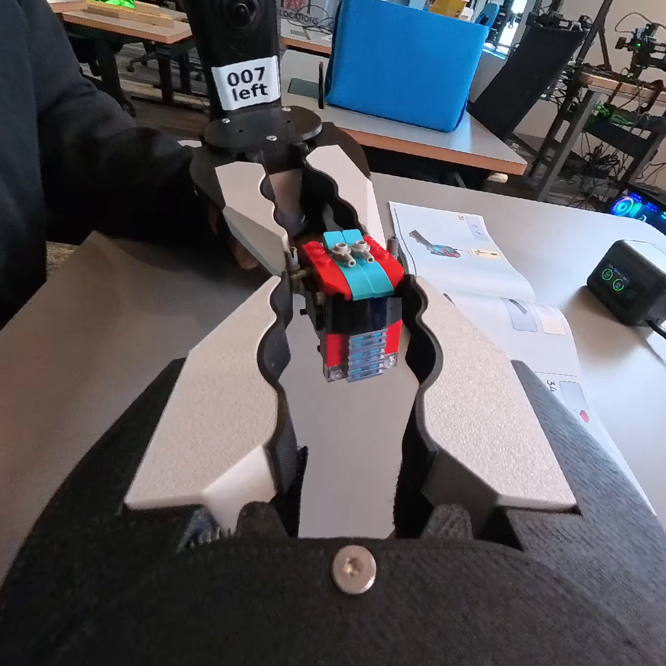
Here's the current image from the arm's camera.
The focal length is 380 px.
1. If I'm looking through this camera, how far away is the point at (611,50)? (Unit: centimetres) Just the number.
280.3
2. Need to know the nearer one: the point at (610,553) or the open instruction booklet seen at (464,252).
point at (610,553)
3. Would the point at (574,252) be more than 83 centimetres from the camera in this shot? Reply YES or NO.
NO.
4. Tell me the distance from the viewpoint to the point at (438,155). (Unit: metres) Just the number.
0.964
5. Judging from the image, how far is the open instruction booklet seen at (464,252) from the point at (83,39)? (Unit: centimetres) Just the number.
296.6
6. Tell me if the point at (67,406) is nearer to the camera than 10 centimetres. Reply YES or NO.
NO.
